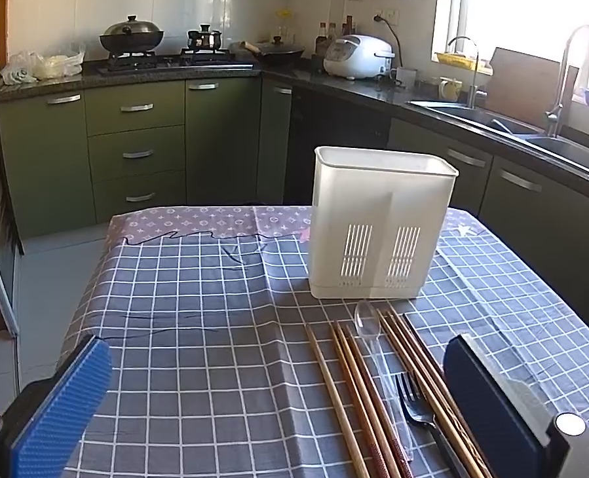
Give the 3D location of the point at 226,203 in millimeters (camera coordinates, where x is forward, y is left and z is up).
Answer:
(2146, 366, 188)

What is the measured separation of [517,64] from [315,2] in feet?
4.266

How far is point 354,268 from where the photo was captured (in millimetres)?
428

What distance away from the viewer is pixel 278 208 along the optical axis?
2.114 ft

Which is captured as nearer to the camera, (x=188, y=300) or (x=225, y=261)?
(x=188, y=300)

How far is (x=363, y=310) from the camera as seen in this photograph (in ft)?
1.427

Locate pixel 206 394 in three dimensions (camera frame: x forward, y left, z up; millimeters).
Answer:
(316, 73, -131)

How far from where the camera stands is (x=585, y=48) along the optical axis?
1078 mm

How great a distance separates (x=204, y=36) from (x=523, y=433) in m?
2.160

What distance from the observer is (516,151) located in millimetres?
900

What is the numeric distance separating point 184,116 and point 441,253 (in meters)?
1.529

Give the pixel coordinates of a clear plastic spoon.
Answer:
(375, 343)

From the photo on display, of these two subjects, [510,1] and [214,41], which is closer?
[510,1]

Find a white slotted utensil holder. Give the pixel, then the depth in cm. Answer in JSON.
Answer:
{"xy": [379, 224], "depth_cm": 40.1}

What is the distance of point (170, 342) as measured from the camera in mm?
365

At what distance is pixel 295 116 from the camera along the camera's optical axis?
5.643ft

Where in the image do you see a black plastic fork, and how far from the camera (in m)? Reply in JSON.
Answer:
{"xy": [444, 448], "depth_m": 0.278}

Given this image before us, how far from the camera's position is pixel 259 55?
2008 mm

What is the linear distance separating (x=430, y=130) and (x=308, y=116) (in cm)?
64.4

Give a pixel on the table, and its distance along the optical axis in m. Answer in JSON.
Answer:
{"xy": [215, 389], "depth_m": 0.323}

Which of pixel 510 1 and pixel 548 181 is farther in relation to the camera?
pixel 510 1
